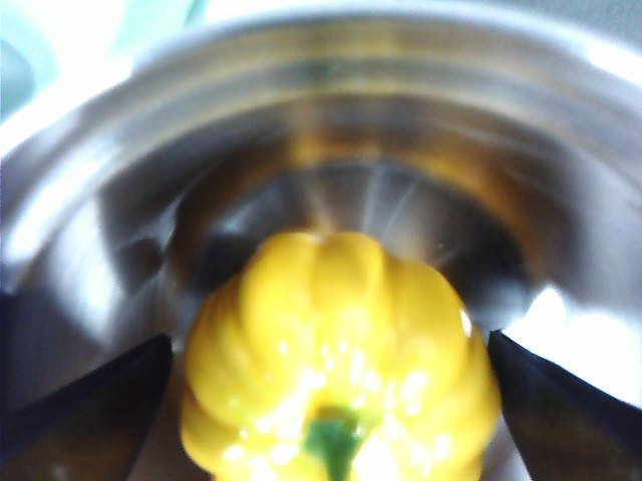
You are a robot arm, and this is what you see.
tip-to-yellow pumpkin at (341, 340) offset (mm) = 1 to the right, 21 up and 28 back
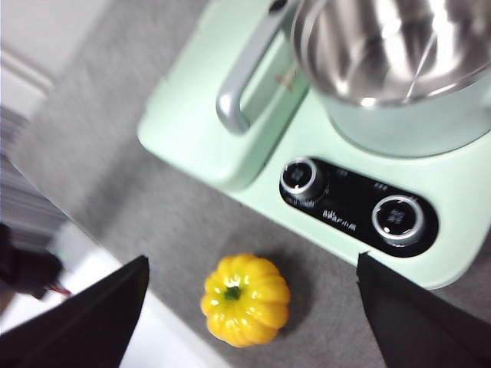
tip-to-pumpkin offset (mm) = 6 to the left, 132 down and 139 forward
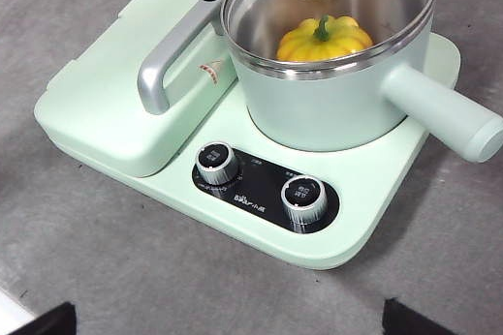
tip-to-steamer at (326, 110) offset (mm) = 72 to the right, 24 up and 223 forward
